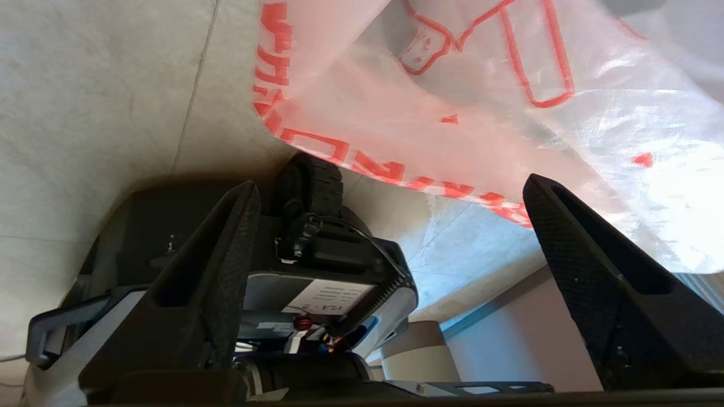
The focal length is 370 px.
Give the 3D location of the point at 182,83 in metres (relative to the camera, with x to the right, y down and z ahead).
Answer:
(-0.229, -0.158, 0.467)

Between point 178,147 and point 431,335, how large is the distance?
1.043m

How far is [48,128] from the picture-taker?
466 millimetres

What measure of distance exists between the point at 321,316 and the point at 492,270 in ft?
2.554

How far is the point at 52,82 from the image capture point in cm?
42.7

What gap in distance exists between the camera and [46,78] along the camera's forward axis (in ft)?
1.387

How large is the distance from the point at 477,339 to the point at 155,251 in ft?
3.883

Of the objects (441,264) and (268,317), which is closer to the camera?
(268,317)

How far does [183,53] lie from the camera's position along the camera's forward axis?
441mm

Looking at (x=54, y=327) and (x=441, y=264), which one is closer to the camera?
(x=54, y=327)

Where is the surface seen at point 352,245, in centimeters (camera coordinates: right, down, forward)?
(-1.4, 4.8, 48.2)

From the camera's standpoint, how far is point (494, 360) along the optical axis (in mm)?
1263

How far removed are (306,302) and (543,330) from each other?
982 millimetres

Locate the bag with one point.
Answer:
(430, 113)

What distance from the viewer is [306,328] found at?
525 mm

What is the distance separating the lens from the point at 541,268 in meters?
1.214

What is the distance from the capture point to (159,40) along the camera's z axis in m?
0.424

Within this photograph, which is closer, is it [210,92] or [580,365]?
[210,92]
